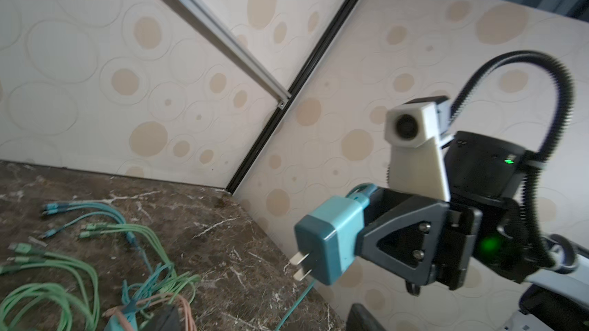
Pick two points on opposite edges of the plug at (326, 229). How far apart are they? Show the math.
Real size ≈ 4.1 cm
Edges: (299, 221), (356, 238)
Apparent size = √((356 − 299)² + (238 − 221)²) = 59 px
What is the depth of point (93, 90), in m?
0.490
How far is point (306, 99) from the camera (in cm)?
89.9
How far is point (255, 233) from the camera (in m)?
0.805
